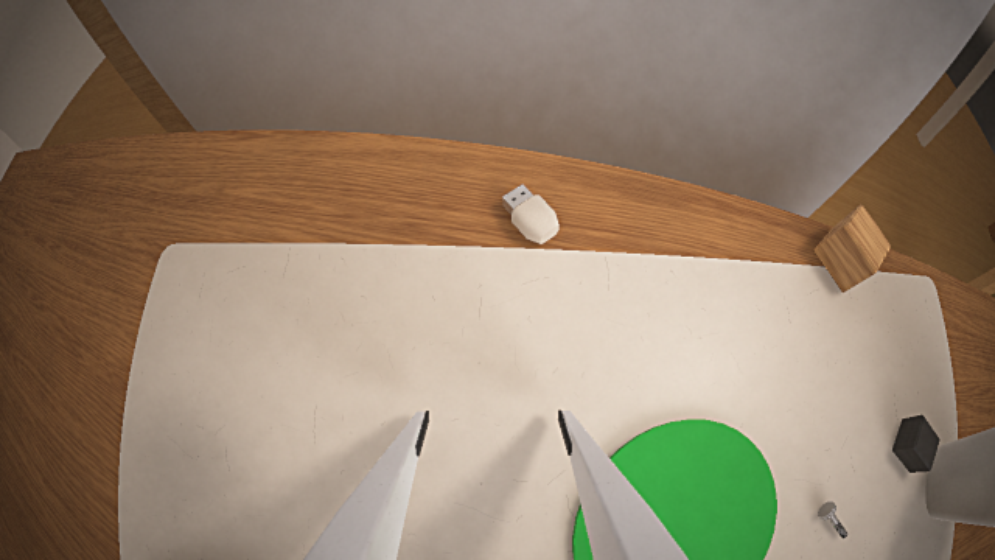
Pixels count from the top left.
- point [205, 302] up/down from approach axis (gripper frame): up by 3.0 centimetres
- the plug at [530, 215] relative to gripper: right by 1.6 centimetres, up by 6.9 centimetres, forward by 4.4 centimetres
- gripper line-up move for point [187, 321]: left by 16.2 centimetres, up by 2.1 centimetres
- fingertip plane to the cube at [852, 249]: 1.7 centimetres
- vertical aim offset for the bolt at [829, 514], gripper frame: down by 5.2 centimetres
